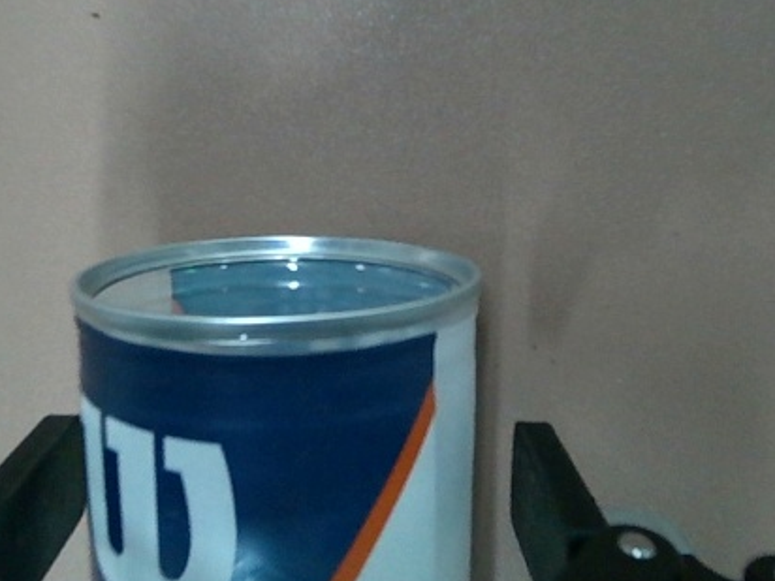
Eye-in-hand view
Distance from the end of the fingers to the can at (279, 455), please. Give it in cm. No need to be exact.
6
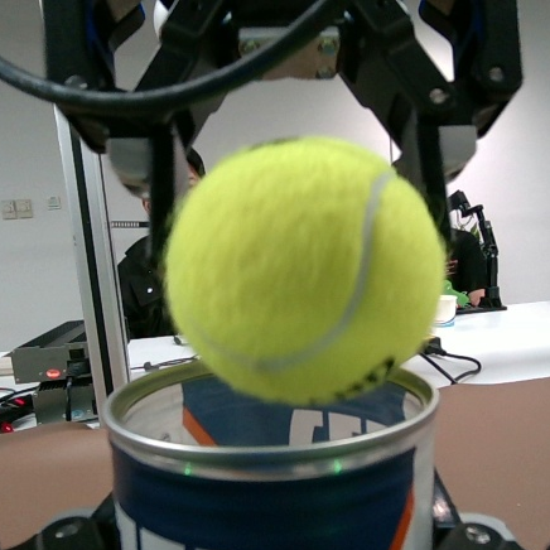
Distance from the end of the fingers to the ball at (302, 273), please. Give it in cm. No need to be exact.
10
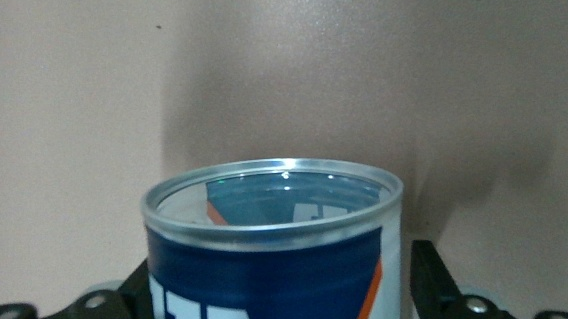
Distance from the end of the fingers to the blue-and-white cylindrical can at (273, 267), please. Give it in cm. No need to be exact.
8
